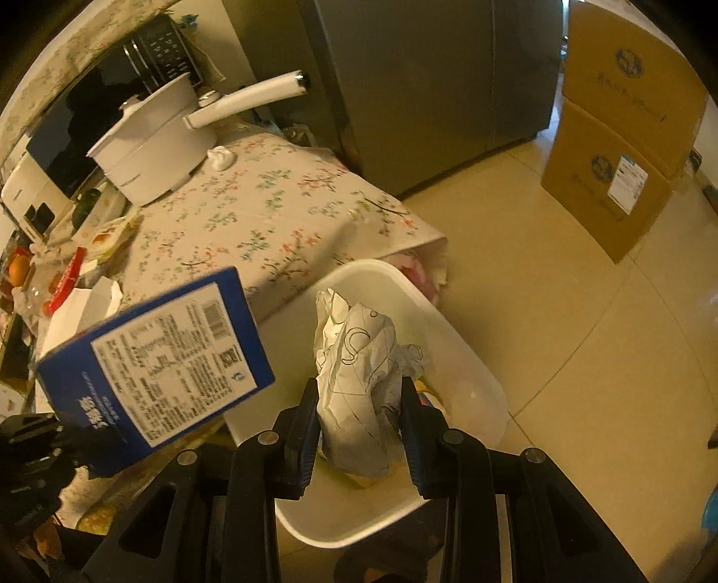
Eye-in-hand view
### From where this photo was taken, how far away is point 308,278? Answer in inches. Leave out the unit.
10

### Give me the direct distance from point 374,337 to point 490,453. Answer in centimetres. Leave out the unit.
6

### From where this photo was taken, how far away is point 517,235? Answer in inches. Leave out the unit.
22

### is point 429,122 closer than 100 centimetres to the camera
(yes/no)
Yes.

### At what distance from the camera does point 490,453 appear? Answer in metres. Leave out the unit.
0.07

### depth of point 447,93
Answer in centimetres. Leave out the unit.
42

